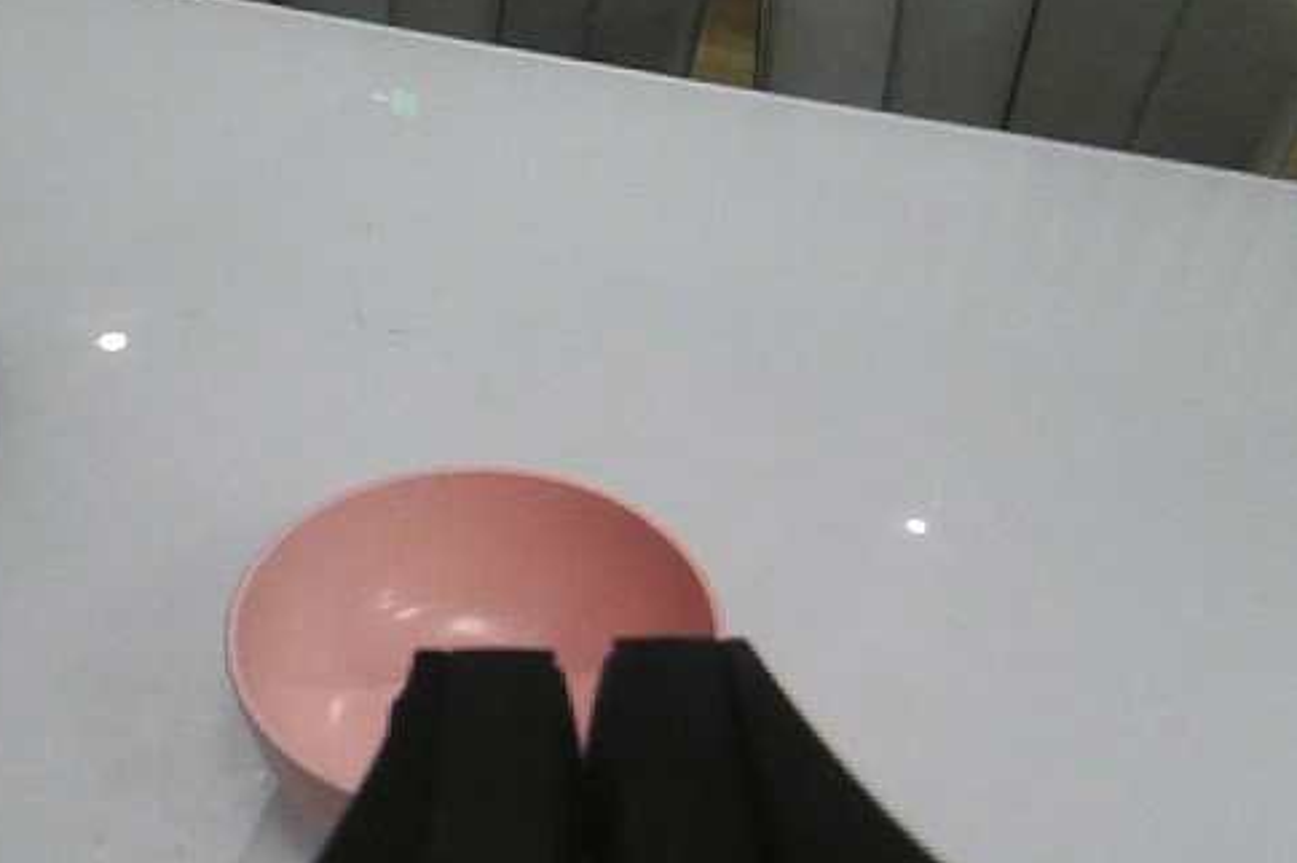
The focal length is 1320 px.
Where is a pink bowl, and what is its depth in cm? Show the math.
Position in the image: (443, 556)
Edge pixels: (234, 684), (676, 544)
Size in pixels = sqrt((676 - 234)^2 + (684 - 544)^2) = 464 px
Real size: about 13.5 cm
Depth = focal length * real size / size in pixels = 1320 * 13.5 / 464 = 38.4 cm
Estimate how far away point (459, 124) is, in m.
0.821
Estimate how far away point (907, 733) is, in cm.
41.4
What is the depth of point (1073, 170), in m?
0.823
